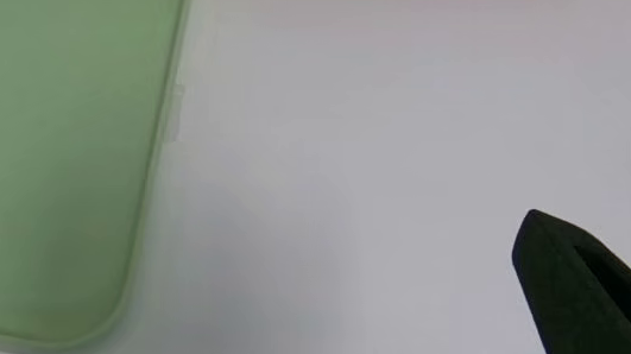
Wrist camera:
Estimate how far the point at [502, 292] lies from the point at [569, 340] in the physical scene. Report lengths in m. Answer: Approximately 0.243 meters.
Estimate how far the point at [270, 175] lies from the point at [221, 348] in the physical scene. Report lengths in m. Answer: Approximately 0.084 meters.
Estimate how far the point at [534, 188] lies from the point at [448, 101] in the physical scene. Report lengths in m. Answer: Approximately 0.055 meters.
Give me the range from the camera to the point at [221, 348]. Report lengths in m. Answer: Approximately 0.332 meters.
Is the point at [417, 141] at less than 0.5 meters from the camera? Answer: Yes.
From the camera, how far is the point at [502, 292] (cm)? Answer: Approximately 34.8 centimeters.
